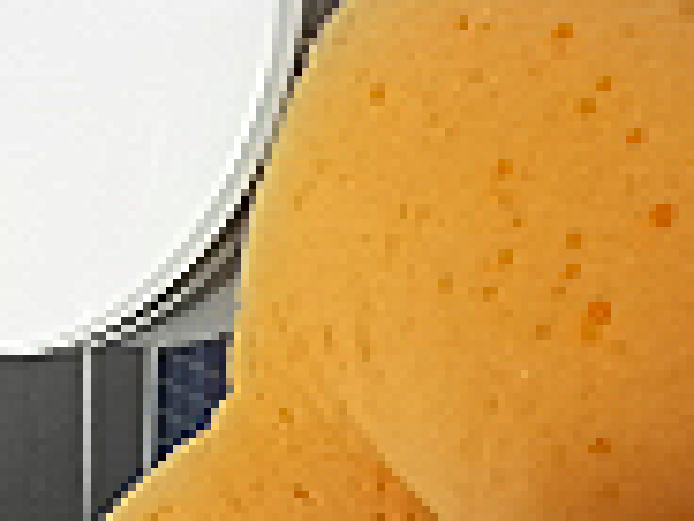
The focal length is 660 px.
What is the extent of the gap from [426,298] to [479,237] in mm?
13

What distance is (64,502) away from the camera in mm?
1045

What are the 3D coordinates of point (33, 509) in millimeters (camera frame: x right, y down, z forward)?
(-451, 363, 1013)

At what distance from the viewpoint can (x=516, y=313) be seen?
0.092 m

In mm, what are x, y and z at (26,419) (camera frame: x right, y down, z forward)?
(-446, 223, 981)

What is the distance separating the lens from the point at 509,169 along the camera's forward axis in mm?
93

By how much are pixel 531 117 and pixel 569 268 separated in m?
0.022

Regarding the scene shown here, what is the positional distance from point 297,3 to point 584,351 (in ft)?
0.484

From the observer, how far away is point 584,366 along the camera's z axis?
0.087 m

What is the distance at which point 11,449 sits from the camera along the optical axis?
0.974 metres

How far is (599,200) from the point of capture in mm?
87

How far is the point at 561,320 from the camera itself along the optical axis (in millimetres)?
89

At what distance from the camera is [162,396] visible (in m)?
1.110

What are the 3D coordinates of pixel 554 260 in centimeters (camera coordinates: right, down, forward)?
(2.9, 0.0, 9.0)

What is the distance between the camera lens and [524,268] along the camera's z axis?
92 millimetres

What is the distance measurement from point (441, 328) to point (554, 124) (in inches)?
1.36
